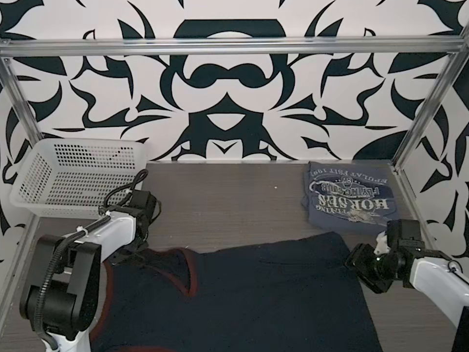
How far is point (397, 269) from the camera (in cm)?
68.3
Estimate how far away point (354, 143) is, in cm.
122.9
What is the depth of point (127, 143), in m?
1.166
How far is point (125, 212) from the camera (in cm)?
72.0
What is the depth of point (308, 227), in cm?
106.6
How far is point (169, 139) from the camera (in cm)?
121.6
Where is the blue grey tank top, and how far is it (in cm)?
(343, 196), 111.5 cm
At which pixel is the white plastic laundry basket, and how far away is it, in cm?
(76, 179), 118.1 cm
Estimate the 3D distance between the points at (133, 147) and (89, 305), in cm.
68.6
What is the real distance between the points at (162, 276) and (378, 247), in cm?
52.9
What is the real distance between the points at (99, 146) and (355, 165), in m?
0.847
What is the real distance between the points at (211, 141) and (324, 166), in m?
0.377
